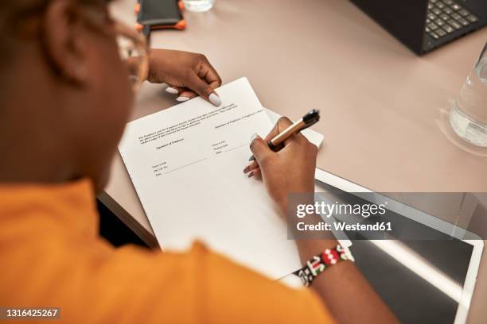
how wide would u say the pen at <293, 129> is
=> 12 mm
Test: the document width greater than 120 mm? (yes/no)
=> Yes
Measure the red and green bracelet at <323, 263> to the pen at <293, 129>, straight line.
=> 168 mm
